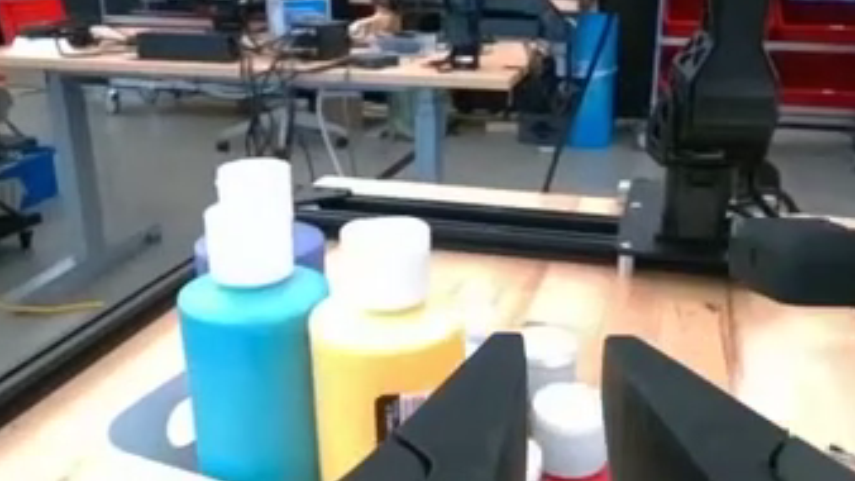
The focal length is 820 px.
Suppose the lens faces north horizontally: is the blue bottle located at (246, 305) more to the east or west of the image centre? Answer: West
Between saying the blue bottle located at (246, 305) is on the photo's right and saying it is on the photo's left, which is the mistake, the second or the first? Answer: The first
